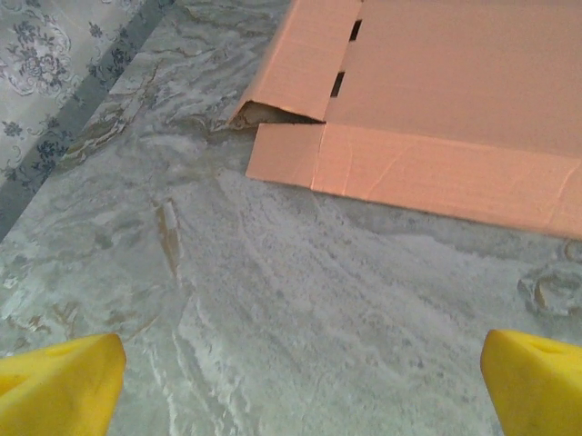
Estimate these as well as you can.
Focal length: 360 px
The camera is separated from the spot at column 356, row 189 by 0.191 m.
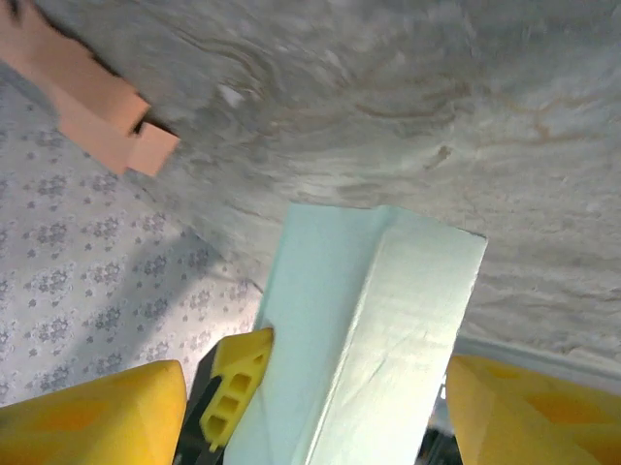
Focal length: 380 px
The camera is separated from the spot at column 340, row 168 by 0.253 m.
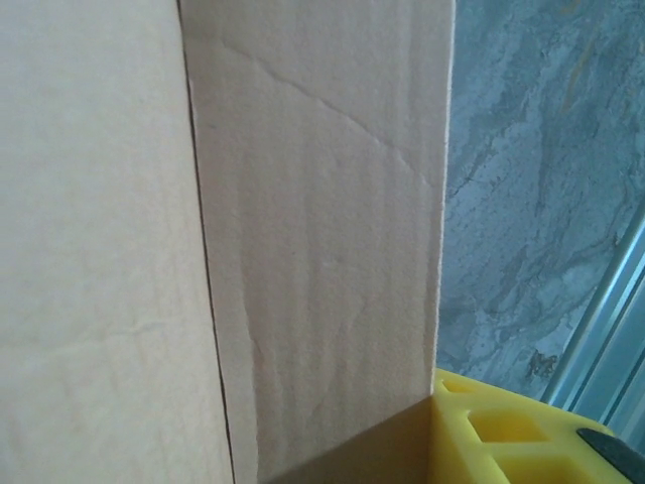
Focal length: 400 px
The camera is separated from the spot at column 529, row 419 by 0.066 m.
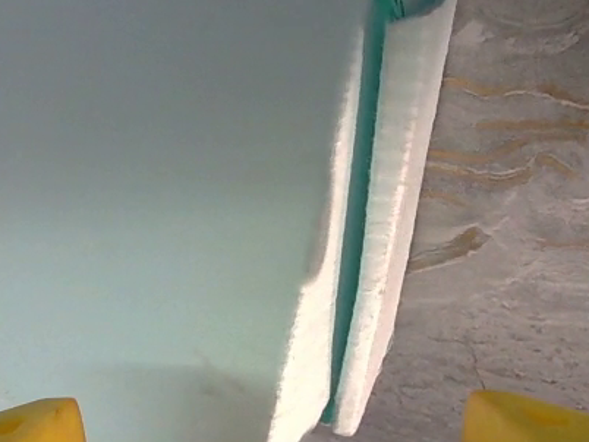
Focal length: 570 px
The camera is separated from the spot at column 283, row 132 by 0.093 m.
